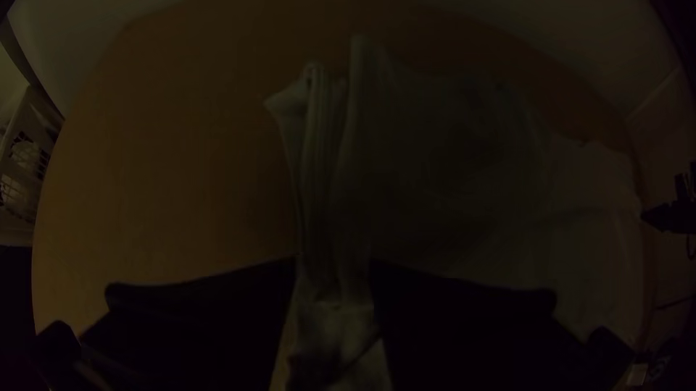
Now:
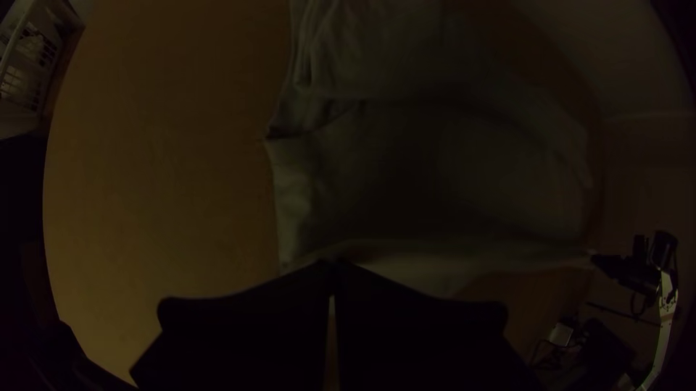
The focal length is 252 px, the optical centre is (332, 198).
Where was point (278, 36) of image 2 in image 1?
[267, 184]
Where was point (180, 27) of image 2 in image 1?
[135, 180]
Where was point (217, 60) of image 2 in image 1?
[186, 237]
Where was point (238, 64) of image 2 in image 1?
[216, 244]
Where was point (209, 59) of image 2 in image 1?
[176, 236]
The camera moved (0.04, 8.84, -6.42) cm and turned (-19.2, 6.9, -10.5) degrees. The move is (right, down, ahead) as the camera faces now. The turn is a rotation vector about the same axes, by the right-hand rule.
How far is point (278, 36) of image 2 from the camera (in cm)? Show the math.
Same point in image 1: (267, 184)
Lens distortion: too large to triangulate
Estimated depth ~ 19.7 cm
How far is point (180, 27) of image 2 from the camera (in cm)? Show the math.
Same point in image 1: (135, 180)
Lens distortion: too large to triangulate
Estimated depth ~ 17.2 cm
